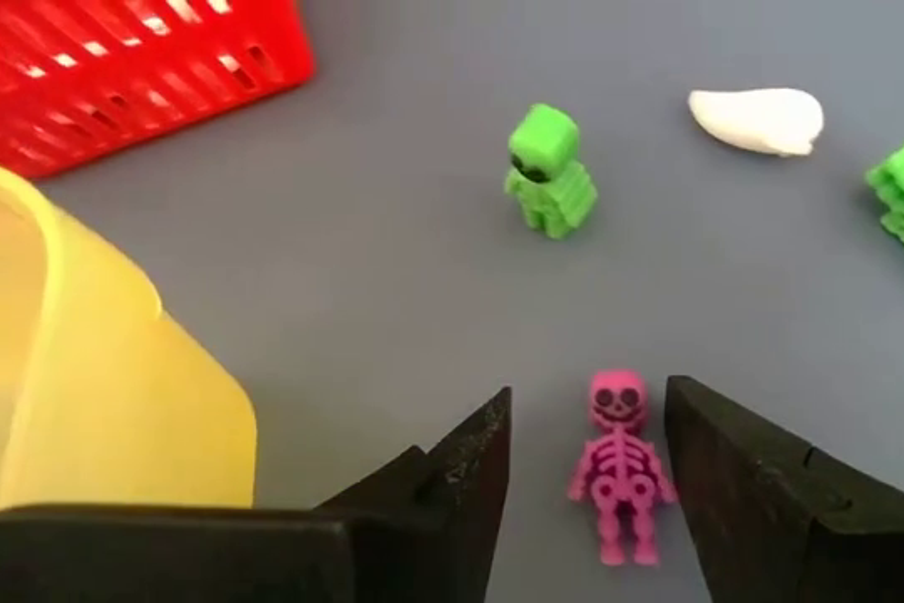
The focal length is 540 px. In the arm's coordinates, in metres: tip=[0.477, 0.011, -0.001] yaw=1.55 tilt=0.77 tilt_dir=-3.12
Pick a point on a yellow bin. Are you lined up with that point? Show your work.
Yellow bin: pixel (86, 386)
Where the gripper would land if lowered straight down: (574, 406)
Offset right in the image: about -0.062 m
Offset up in the image: about -0.008 m, ignoring height (the point only appears above the landing spot because of the viewpoint)
Image right, in the arm's axes = (cos(yaw), sin(yaw)) = (cos(1.55), sin(1.55)) = (0.021, 1.000)
Image up, in the arm's axes = (-sin(yaw), cos(yaw)) = (-1.000, 0.021)
Move = offset right * image right + offset up * image up = -0.062 * (0.021, 1.000) + (-0.008) * (-1.000, 0.021) = (0.007, -0.062) m
New position = tip + move = (0.477, 0.011) + (0.007, -0.062) = (0.484, -0.051) m
Length of the move = sqrt(0.007^2 + (-0.062)^2) = 0.062 m
Lined up (within 0.02 m)? 0.062 >= 0.02, so no
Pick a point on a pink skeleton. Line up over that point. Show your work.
Pink skeleton: pixel (620, 466)
Where the gripper would land if lowered straight down: (574, 406)
Offset right in the image: about 0.007 m
Offset up in the image: about -0.014 m
Image right, in the arm's axes = (cos(yaw), sin(yaw)) = (cos(1.55), sin(1.55)) = (0.021, 1.000)
Image up, in the arm's axes = (-sin(yaw), cos(yaw)) = (-1.000, 0.021)
Move = offset right * image right + offset up * image up = 0.007 * (0.021, 1.000) + (-0.014) * (-1.000, 0.021) = (0.014, 0.007) m
New position = tip + move = (0.477, 0.011) + (0.014, 0.007) = (0.491, 0.018) m
Length of the move = sqrt(0.014^2 + 0.007^2) = 0.016 m
Lined up to begin with (within 0.02 m)? 0.016 < 0.02, so yes
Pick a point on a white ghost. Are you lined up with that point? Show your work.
White ghost: pixel (754, 121)
Where the gripper would land if lowered straight down: (574, 406)
Offset right in the image: about 0.043 m
Offset up in the image: about 0.062 m
Image right, in the arm's axes = (cos(yaw), sin(yaw)) = (cos(1.55), sin(1.55)) = (0.021, 1.000)
Image up, in the arm's axes = (-sin(yaw), cos(yaw)) = (-1.000, 0.021)
Move = offset right * image right + offset up * image up = 0.043 * (0.021, 1.000) + 0.062 * (-1.000, 0.021) = (-0.061, 0.044) m
New position = tip + move = (0.477, 0.011) + (-0.061, 0.044) = (0.416, 0.055) m
Length of the move = sqrt((-0.061)^2 + 0.044^2) = 0.075 m
Lined up (within 0.02 m)? 0.075 >= 0.02, so no
